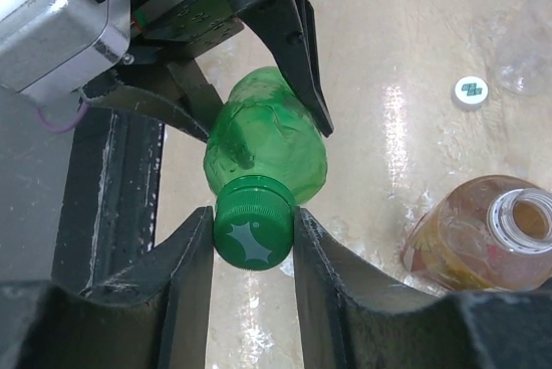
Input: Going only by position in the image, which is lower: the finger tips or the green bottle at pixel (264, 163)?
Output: In the image, the finger tips appear lower than the green bottle at pixel (264, 163).
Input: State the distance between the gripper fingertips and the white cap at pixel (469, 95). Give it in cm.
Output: It's 30.8 cm.
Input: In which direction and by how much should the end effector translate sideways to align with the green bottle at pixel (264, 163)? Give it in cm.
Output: Something like 0.4 cm right.
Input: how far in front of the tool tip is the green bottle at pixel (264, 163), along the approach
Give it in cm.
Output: 2.7 cm or so.
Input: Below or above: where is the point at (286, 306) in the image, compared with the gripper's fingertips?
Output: The point at (286, 306) appears below the gripper's fingertips in the image.
